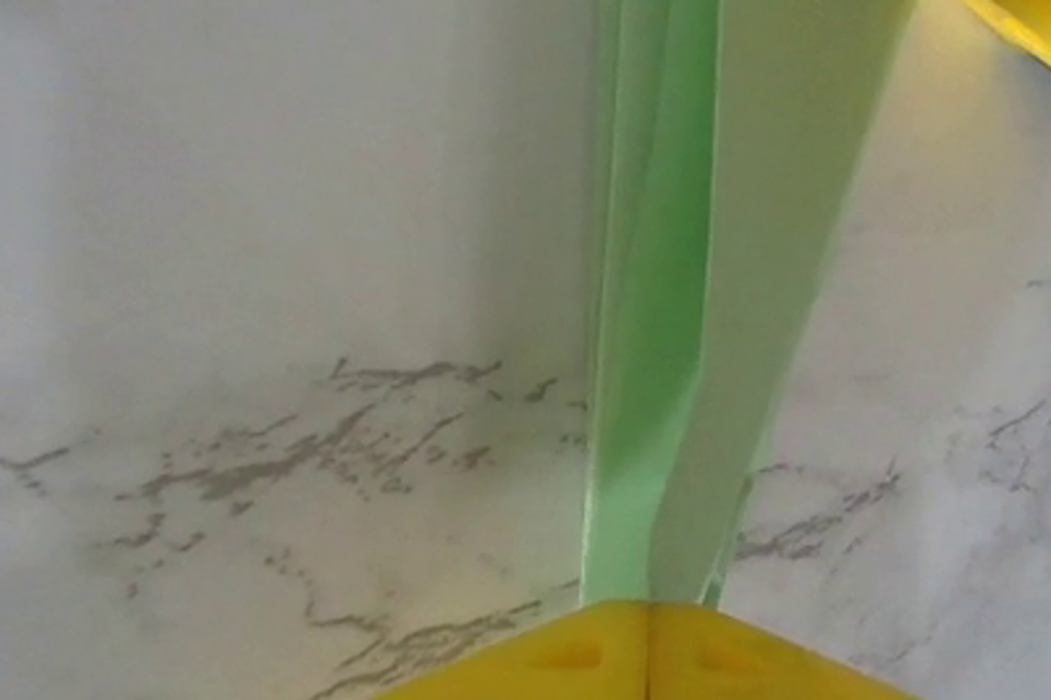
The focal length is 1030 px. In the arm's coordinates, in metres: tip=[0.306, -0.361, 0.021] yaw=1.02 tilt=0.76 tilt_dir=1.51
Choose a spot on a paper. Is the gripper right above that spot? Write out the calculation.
Paper: pixel (708, 108)
Going straight down, the gripper lands at: (595, 626)
Offset right in the picture ~ 0.011 m
Offset up in the picture ~ 0.050 m
Picture right, in the arm's axes = (cos(yaw), sin(yaw)) = (cos(1.02), sin(1.02)) = (0.523, 0.852)
Picture up, in the arm's axes = (-sin(yaw), cos(yaw)) = (-0.852, 0.523)
Move = offset right * picture right + offset up * picture up = 0.011 * (0.523, 0.852) + 0.050 * (-0.852, 0.523) = (-0.037, 0.036) m
Goal = tip + move = (0.306, -0.361) + (-0.037, 0.036) = (0.269, -0.325) m
Distance to move = sqrt((-0.037)**2 + 0.036**2) = 0.052 m
Lined up (within 0.02 m)? 0.052 >= 0.02, so no
